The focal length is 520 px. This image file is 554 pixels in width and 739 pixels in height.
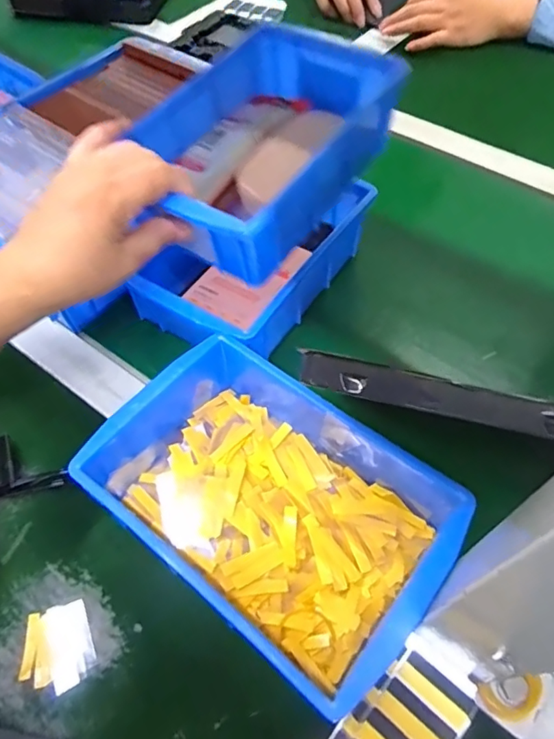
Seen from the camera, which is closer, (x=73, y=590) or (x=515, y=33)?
(x=73, y=590)

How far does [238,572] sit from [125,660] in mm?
83

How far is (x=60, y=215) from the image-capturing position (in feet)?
0.95

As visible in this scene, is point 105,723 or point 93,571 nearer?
point 105,723

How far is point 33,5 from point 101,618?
0.84 metres

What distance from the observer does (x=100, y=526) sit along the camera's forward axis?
343mm

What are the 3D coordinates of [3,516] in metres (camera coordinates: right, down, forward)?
(-0.182, 0.098, 0.350)

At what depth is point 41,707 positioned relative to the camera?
0.952ft

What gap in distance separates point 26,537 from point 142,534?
10.5 centimetres

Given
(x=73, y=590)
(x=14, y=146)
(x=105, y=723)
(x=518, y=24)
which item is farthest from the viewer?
(x=518, y=24)

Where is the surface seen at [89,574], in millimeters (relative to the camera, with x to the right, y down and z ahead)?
(-118, 128, 328)

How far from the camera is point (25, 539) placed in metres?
0.34

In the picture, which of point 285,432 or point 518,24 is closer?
point 285,432

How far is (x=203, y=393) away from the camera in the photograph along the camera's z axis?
378 millimetres

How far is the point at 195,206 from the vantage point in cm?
30.9

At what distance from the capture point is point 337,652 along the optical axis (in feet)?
0.90

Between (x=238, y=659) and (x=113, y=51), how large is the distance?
567 mm

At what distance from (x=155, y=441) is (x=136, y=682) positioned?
0.14 metres

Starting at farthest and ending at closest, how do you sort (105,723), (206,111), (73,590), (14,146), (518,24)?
(518,24) → (14,146) → (206,111) → (73,590) → (105,723)

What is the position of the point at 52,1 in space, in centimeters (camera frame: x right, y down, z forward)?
(-32.0, -52.5, 74.6)

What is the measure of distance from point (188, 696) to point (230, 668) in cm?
2.7

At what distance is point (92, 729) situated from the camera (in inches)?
11.18

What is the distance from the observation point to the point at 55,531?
0.34 m
